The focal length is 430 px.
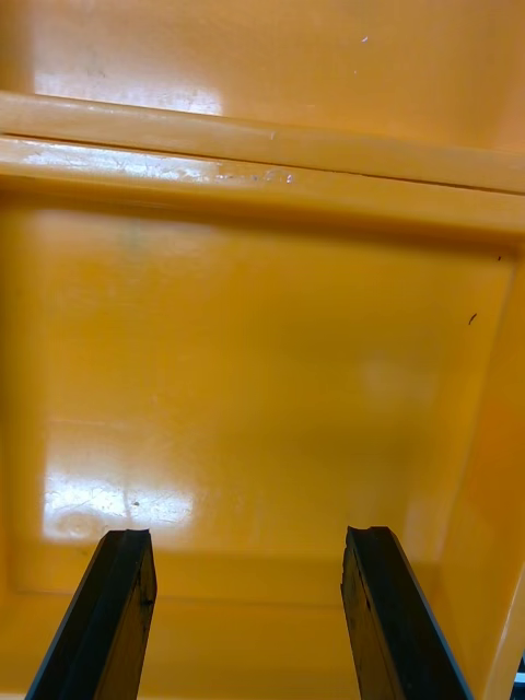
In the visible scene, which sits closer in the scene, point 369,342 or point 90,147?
point 90,147

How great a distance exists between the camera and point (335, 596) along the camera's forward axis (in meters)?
0.31

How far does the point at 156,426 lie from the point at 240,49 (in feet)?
0.71

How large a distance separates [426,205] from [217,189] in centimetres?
8.8

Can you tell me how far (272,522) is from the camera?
290mm

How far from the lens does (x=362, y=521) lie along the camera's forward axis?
293mm

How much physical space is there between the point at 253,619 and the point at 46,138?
0.32 meters

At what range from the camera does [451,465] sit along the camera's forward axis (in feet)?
0.93

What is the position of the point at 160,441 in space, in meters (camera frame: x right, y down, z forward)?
(-0.058, 0.064, 0.272)

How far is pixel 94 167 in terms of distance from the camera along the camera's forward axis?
0.17 metres

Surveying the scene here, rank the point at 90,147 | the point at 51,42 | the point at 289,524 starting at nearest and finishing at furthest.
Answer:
the point at 90,147 < the point at 51,42 < the point at 289,524

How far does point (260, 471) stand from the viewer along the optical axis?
28.0 cm

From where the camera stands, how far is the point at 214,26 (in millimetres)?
216

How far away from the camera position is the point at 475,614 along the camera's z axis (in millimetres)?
262

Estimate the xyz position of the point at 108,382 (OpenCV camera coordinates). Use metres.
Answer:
(-0.087, 0.026, 0.261)

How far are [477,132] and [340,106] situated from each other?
77 millimetres

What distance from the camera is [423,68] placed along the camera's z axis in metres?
0.22

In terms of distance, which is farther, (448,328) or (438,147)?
(448,328)

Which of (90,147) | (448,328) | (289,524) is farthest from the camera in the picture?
(289,524)

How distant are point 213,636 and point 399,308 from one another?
0.810ft

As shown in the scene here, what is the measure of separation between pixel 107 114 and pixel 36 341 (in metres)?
0.14

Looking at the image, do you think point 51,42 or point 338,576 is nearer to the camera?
point 51,42

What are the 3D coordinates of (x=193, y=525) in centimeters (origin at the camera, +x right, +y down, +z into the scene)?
(-4.0, 12.5, 28.8)
